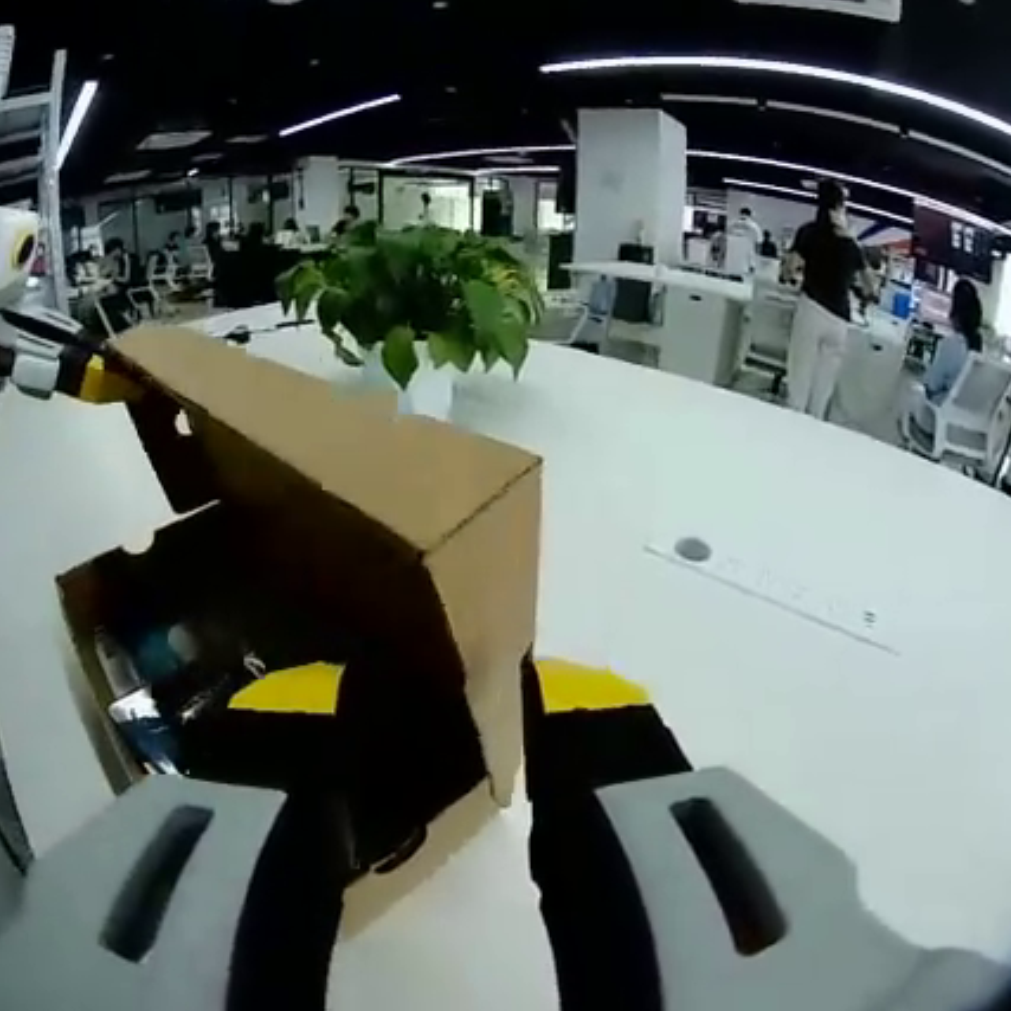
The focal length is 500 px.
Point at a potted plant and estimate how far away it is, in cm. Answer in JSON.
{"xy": [417, 304], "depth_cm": 62.8}
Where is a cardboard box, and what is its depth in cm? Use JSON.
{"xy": [275, 545], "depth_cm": 33.0}
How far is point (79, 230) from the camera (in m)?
4.575
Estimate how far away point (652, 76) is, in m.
3.543
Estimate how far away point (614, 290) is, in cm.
428.4
